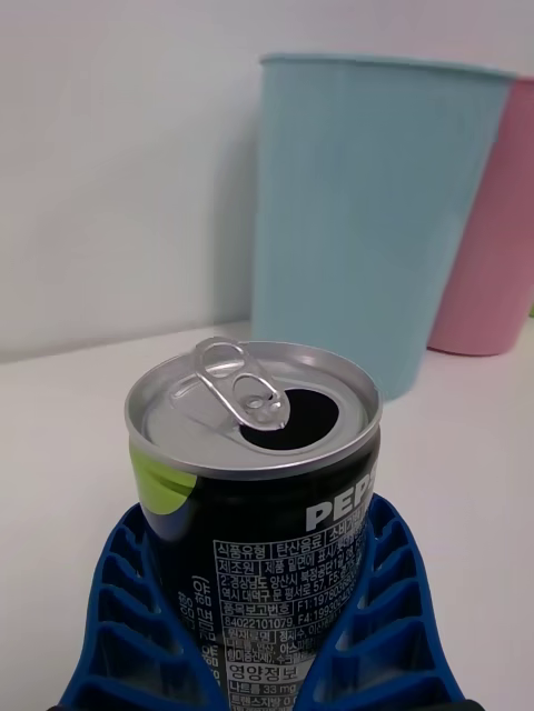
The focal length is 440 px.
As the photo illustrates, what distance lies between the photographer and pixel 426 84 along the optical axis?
22.6 cm

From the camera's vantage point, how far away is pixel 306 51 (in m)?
0.350

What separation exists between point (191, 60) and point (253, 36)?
0.052 meters

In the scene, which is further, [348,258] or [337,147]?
[348,258]

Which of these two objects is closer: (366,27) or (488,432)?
(488,432)

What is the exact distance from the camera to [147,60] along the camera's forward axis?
0.306 m

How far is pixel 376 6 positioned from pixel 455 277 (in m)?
0.233

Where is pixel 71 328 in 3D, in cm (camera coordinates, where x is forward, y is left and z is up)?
(37.5, 16.6, 2.5)

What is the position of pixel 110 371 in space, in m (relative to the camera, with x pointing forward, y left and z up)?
(0.352, 0.125, -0.011)

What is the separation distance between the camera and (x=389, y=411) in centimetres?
33.4

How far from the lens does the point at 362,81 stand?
22.8 centimetres

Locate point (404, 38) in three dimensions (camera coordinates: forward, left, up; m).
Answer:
(0.381, -0.122, 0.282)

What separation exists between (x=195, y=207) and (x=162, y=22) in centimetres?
12.7

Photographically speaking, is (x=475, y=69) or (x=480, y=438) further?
(x=480, y=438)

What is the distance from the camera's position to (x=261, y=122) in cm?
28.2

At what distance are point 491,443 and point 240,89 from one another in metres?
0.327

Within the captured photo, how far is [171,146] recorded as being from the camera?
1.115 feet

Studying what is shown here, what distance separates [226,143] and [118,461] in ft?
0.861

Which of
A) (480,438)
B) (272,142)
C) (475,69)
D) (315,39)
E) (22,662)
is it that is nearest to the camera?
(22,662)

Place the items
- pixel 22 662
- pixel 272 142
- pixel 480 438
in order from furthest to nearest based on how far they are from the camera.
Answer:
1. pixel 480 438
2. pixel 272 142
3. pixel 22 662

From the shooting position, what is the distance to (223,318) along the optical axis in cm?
44.1

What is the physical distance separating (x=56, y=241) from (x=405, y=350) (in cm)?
28.0

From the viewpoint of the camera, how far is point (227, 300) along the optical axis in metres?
0.432
